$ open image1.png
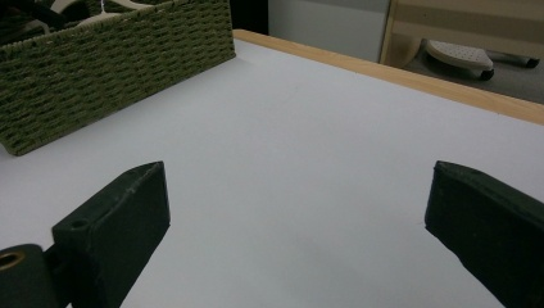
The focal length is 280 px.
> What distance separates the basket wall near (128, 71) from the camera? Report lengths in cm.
Around 39.9 cm.
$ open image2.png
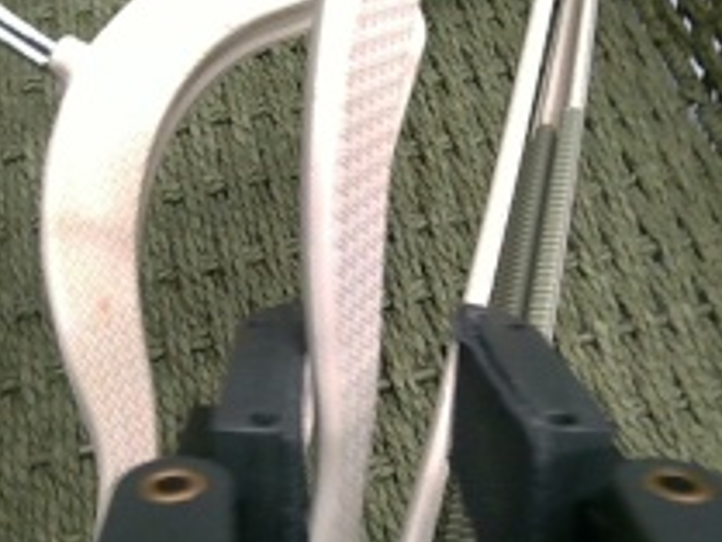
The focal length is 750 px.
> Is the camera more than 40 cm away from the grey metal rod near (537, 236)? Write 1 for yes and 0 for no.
0
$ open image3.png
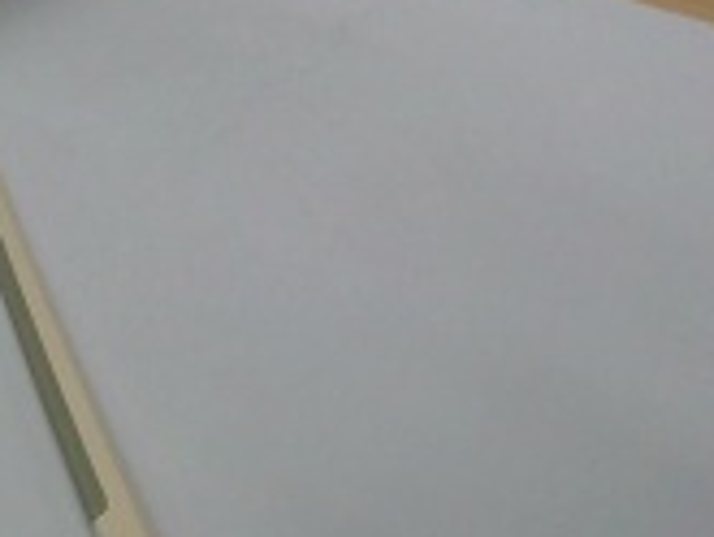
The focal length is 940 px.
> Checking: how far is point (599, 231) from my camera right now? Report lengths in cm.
Around 32.2 cm.
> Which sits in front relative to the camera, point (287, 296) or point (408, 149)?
Point (287, 296).
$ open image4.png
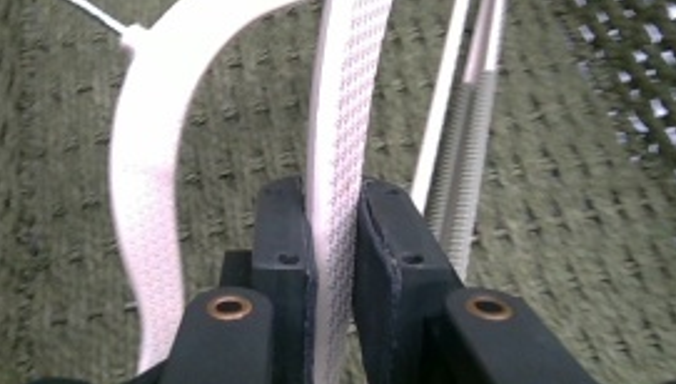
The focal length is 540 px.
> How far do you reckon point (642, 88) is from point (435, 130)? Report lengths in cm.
Around 8.8 cm.
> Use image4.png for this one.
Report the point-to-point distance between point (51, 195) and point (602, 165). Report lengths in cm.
Around 22.3 cm.
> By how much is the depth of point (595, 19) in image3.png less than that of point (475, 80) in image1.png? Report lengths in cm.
112.1 cm.
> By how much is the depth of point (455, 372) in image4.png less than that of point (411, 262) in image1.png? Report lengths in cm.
14.4 cm.
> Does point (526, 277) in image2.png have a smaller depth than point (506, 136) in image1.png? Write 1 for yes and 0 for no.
1
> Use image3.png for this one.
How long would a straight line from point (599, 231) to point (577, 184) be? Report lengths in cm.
Around 2.7 cm.
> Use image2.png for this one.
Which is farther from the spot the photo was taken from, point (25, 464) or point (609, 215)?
Point (609, 215).
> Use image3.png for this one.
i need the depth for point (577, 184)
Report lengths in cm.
Around 34.2 cm.
